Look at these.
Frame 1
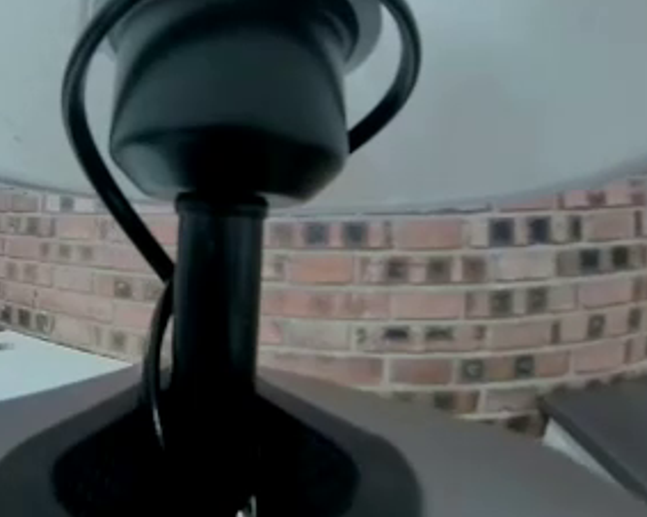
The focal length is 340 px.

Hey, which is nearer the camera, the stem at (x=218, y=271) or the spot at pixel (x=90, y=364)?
Looks like the stem at (x=218, y=271).

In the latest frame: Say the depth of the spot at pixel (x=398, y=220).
The depth is 61.7 cm.

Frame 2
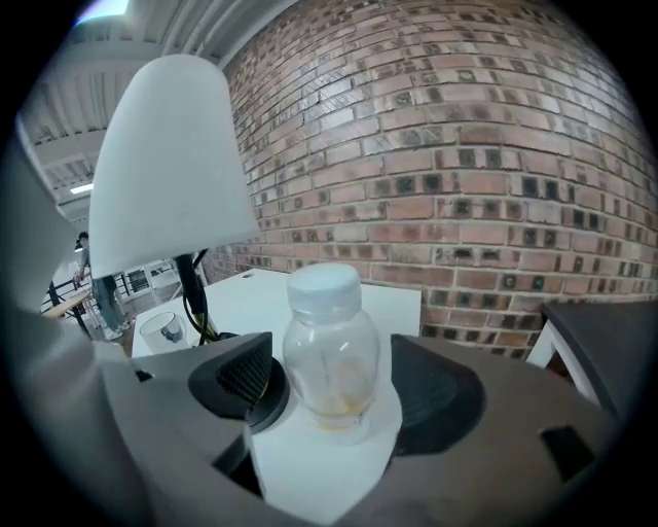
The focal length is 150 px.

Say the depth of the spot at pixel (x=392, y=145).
Maybe 33.1 cm.

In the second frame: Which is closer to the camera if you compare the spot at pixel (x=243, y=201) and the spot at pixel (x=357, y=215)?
I'd say the spot at pixel (x=243, y=201).

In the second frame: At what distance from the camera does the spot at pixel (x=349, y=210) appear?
That's 44.7 cm.

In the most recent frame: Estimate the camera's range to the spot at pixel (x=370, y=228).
43.1 cm from the camera.

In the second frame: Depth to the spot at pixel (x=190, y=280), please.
Estimated at 11.6 cm.

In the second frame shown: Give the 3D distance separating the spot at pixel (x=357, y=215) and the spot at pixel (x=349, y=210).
It comes to 3.0 cm.

